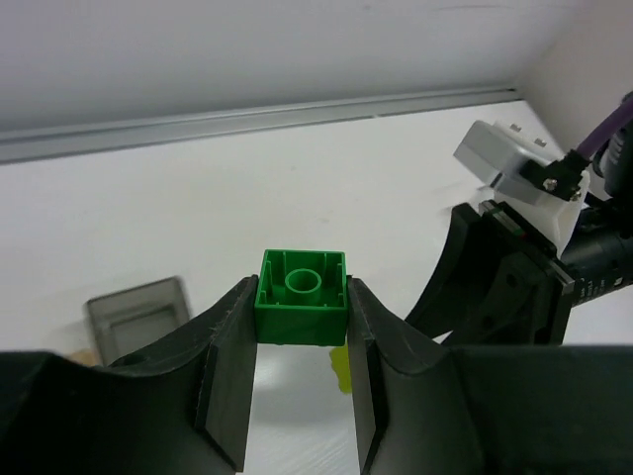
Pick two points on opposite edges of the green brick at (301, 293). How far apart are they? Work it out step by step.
Actual size ≈ 3.7 cm
Endpoints: (300, 345), (303, 250)
Size in the image = √((303 - 300)² + (345 - 250)²) = 95 px
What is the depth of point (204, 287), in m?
0.425
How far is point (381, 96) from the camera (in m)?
0.681
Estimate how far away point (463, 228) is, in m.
0.253
